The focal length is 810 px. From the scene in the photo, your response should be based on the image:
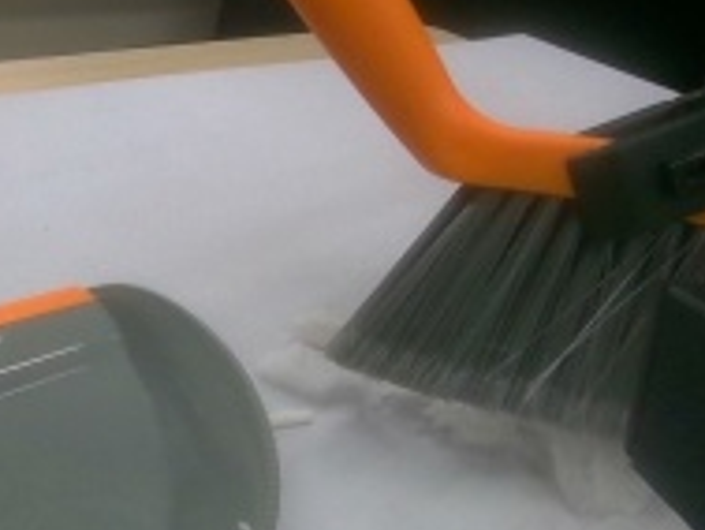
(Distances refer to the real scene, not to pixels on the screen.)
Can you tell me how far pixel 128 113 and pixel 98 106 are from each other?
17 mm

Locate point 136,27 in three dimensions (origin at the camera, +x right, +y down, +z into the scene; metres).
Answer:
(-0.473, -0.522, 1.722)

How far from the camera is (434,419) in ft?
0.878

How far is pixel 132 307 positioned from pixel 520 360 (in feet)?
0.382

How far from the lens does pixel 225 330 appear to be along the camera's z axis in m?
0.279

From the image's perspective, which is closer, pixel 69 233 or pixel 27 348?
pixel 27 348

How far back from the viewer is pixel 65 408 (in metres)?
0.223

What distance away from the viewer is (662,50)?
3.659 feet

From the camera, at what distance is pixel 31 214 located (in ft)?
1.019

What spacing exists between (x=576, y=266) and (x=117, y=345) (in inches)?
5.34

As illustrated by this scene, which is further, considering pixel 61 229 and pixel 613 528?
pixel 61 229

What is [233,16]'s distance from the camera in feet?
5.347

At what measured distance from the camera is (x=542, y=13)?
4.080 feet

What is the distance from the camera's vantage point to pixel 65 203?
0.325m

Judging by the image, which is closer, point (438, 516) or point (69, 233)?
point (438, 516)

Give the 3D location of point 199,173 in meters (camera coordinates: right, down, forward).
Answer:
(-0.073, -0.043, 0.379)

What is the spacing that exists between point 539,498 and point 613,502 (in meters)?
0.023

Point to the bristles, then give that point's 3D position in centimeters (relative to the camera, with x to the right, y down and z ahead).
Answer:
(553, 311), at (5.1, 1.2, 22.6)
